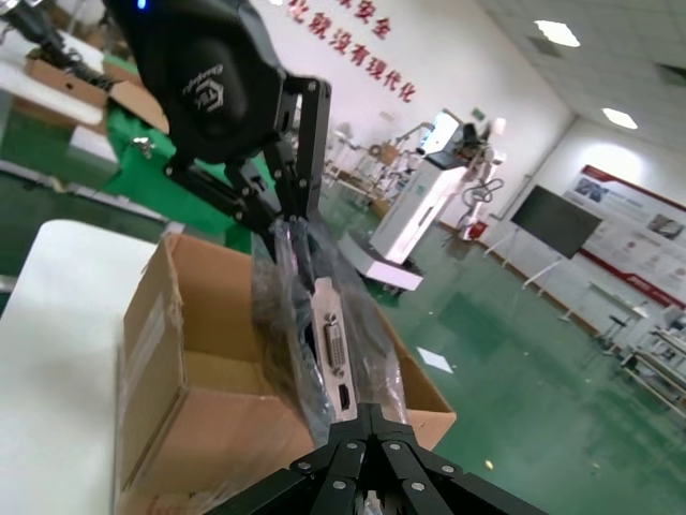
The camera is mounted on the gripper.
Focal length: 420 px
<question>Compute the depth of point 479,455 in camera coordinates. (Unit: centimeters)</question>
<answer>219 cm</answer>
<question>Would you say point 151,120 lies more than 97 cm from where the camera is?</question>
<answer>yes</answer>
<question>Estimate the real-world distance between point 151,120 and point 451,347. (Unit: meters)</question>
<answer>2.69 m</answer>
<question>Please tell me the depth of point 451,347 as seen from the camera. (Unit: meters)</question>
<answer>3.30 m</answer>
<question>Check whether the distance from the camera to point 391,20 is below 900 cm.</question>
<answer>yes</answer>
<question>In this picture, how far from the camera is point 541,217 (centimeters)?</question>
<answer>733 cm</answer>
